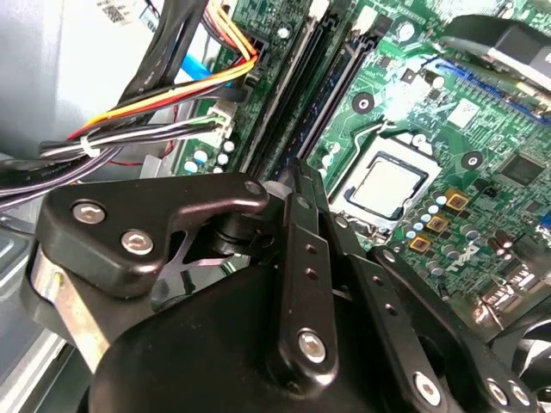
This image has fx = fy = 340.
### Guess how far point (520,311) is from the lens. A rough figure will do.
Approx. 24 centimeters.

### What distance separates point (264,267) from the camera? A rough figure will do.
Approx. 9 centimeters.

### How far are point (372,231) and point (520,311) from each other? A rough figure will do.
Approx. 13 centimeters.

